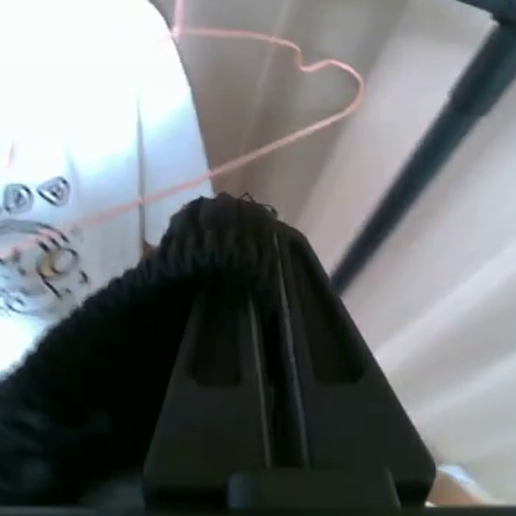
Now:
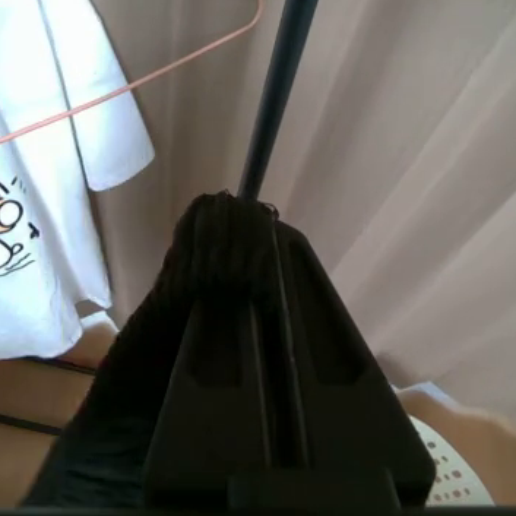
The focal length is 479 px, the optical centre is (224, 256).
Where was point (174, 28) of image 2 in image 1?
[259, 96]
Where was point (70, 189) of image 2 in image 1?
[127, 240]
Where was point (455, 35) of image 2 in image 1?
out of view
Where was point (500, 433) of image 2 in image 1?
out of view
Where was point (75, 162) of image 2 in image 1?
[137, 216]
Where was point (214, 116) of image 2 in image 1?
[285, 186]
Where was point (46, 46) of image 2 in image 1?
[131, 106]
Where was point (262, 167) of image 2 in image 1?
[351, 275]
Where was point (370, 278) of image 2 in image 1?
[417, 360]
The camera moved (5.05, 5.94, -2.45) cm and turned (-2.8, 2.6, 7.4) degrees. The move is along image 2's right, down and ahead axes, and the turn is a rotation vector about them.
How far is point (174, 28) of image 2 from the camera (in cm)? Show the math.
In image 1: (259, 96)
Lens distortion: small
Without the rotation = (259, 96) rotated by (2.8, -2.6, -7.4) degrees = (215, 68)
Shift in x = 215 - 174 = 41 px
Pixels from centre = 215 - 224 = -9 px
Depth = (focal length · move right - pixels from centre · move ahead) / shift = (479 · 5.05 - (-9) · (-2.45)) / 41 = (2418.95 - 22.05) / 41 = 2396.9 / 41 = 58.5 cm
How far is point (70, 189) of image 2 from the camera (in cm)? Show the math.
In image 1: (127, 240)
Lens distortion: small
Without the rotation = (127, 240) rotated by (2.8, -2.6, -7.4) degrees = (101, 231)
Shift in y = 231 - 189 = 42 px
Pixels from centre = 231 - 256 = -25 px
Depth = (focal length · move down - pixels from centre · move ahead) / shift = (479 · 5.94 - (-25) · (-2.45)) / 42 = (2845.26 - 61.25) / 42 = 2784.01 / 42 = 66.3 cm
